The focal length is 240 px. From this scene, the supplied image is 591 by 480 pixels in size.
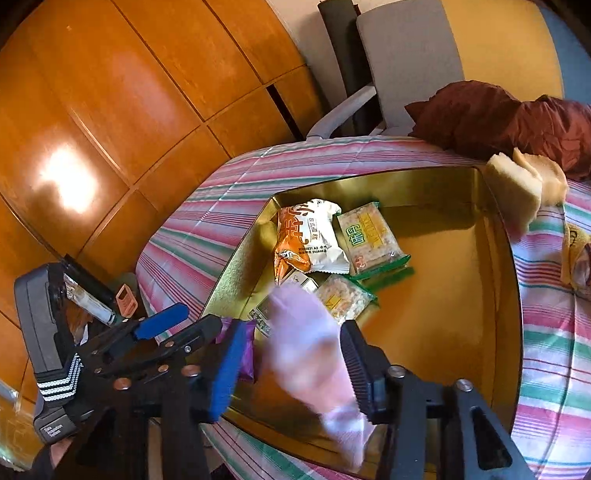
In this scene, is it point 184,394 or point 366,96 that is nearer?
point 184,394

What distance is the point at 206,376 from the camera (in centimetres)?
7.0

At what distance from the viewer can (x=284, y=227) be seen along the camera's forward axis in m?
0.253

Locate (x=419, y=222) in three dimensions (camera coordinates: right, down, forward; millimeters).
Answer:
(142, -23, 248)

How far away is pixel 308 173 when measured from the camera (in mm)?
452

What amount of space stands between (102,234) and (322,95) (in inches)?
53.38

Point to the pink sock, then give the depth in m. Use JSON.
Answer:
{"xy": [312, 355], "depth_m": 0.142}

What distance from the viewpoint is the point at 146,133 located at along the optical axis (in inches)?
27.82

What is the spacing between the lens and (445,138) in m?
0.293

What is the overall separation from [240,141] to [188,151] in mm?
255

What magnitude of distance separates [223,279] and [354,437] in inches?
8.26

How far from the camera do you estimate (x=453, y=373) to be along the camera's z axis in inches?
5.19

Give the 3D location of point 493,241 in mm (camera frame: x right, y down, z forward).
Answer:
(189, -4, 170)

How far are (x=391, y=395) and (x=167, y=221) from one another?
80.3cm

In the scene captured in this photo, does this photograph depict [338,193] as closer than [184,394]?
No

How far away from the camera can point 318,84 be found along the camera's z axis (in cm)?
123.3

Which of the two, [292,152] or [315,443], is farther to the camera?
[292,152]

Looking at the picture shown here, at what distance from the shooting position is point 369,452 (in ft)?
0.384
